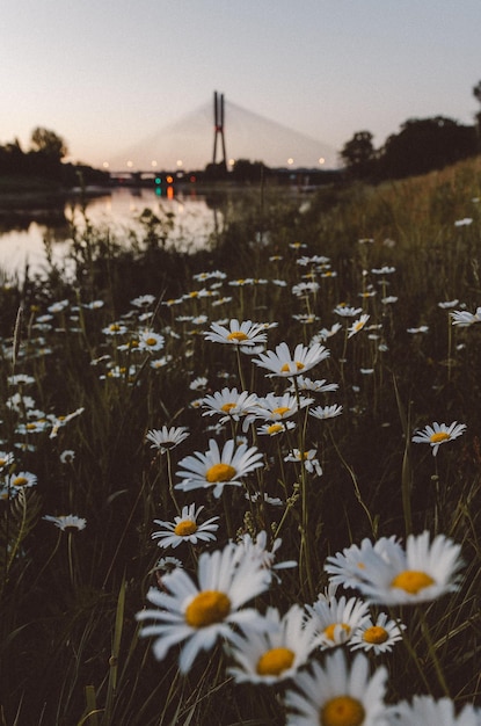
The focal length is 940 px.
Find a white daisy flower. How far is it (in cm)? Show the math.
Pixel: (204, 603)
Opposite edges: (153, 643), (260, 564)
Apparent size = sqrt((260 - 153)^2 + (643 - 564)^2) = 133 px
Actual size ≈ 4.6 cm
Distance from the camera = focal length * actual size / apparent size = 940 * 4.6 / 133 = 32.5 cm
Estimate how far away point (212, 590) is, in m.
0.336
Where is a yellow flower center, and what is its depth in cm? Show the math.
Pixel: (208, 609)
Opposite edges: (186, 619), (228, 599)
Apparent size = sqrt((228 - 186)^2 + (619 - 599)^2) = 47 px
Actual size ≈ 1.7 cm
Distance from the camera = focal length * actual size / apparent size = 940 * 1.7 / 47 = 34.0 cm
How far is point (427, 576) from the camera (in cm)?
31.7
